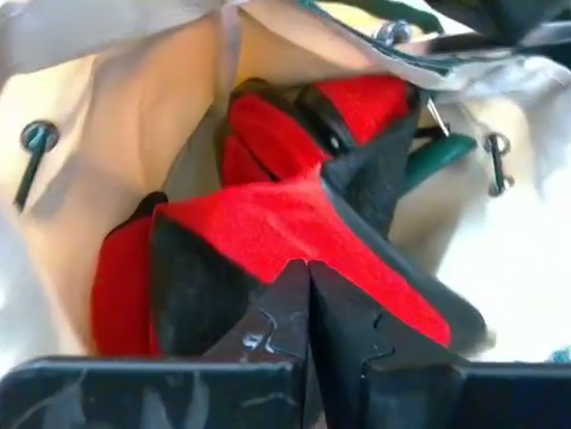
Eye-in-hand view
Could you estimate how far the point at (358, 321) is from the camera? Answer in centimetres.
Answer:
7 centimetres
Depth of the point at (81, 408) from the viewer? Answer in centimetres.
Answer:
3 centimetres
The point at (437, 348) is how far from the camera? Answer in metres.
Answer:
0.06 metres
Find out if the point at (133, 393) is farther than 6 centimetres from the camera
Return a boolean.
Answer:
False
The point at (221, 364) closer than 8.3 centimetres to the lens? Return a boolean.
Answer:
True
